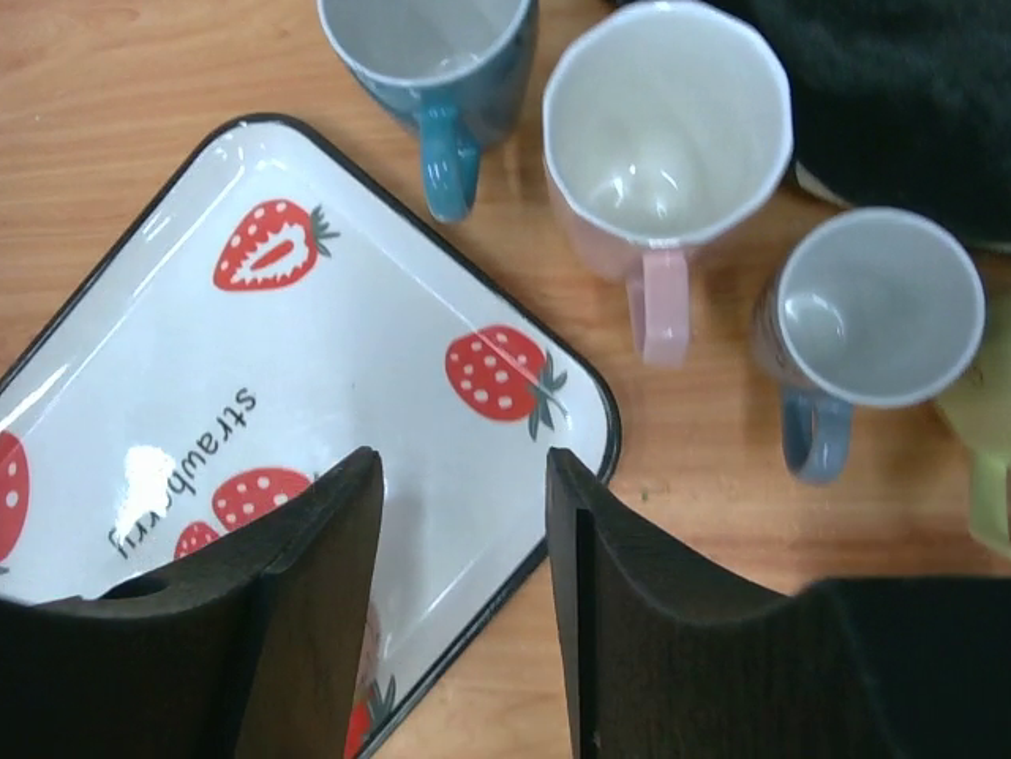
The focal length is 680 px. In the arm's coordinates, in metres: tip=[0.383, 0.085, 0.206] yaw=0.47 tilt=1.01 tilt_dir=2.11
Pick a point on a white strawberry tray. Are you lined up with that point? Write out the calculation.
White strawberry tray: pixel (280, 332)
Going straight down, the gripper lands at: (523, 467)
Error right in the picture ≈ -0.124 m
Error up in the picture ≈ 0.069 m
Picture right, in the arm's axes = (cos(yaw), sin(yaw)) = (cos(0.47), sin(0.47)) = (0.892, 0.453)
Picture up, in the arm's axes = (-sin(yaw), cos(yaw)) = (-0.453, 0.892)
Move = error right × picture right + error up × picture up = -0.124 × (0.892, 0.453) + 0.069 × (-0.453, 0.892) = (-0.142, 0.005) m
Target = tip + move = (0.383, 0.085) + (-0.142, 0.005) = (0.241, 0.090) m
Length of the move = √((-0.142)² + 0.005²) = 0.142 m
Lined up (within 0.02 m)? 0.142 ≥ 0.02, so no
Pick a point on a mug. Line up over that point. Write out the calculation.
Mug: pixel (871, 304)
Going straight down, the gripper lands at: (523, 467)
Error right in the picture ≈ 0.148 m
Error up in the picture ≈ 0.067 m
Picture right, in the arm's axes = (cos(yaw), sin(yaw)) = (cos(0.47), sin(0.47)) = (0.892, 0.453)
Picture up, in the arm's axes = (-sin(yaw), cos(yaw)) = (-0.453, 0.892)
Move = error right × picture right + error up × picture up = 0.148 × (0.892, 0.453) + 0.067 × (-0.453, 0.892) = (0.102, 0.127) m
Target = tip + move = (0.383, 0.085) + (0.102, 0.127) = (0.485, 0.212) m
Length of the move = √(0.102² + 0.127²) = 0.163 m
Already lined up (within 0.02 m)? 0.163 ≥ 0.02, so no
